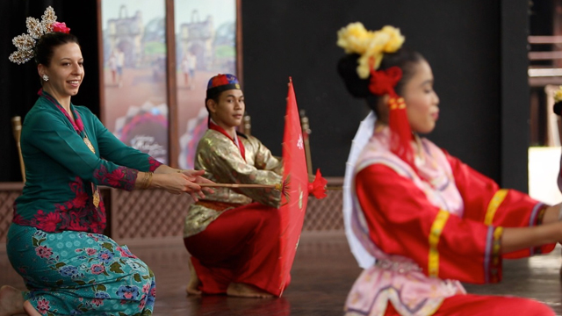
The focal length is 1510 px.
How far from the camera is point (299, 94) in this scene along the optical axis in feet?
44.9

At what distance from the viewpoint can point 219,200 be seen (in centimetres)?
739

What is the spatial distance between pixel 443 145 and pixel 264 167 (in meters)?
6.91

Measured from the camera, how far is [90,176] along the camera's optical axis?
16.3 feet

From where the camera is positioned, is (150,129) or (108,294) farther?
(150,129)

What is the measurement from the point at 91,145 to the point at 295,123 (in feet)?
2.42

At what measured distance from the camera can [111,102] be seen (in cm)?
1208

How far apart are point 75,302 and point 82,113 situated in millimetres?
798

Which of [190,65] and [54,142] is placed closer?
[54,142]

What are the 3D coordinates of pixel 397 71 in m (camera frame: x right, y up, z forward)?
(0.25, 0.19, 3.30)

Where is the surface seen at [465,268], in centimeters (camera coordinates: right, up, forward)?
(38, -23, 313)

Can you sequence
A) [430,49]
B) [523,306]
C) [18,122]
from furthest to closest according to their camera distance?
[430,49] → [18,122] → [523,306]

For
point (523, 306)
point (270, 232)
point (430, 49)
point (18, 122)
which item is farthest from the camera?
point (430, 49)

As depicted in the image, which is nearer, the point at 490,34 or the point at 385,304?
the point at 385,304

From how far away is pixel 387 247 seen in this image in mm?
3230

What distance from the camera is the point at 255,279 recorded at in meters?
7.28

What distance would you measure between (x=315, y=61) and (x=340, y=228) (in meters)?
1.53

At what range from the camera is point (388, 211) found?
10.4 ft

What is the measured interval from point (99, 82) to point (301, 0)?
247 cm

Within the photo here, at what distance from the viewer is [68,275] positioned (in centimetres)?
500

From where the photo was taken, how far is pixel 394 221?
317 centimetres

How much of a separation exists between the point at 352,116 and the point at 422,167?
10.5 m

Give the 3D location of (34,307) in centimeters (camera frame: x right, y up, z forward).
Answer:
(-83, -50, 510)
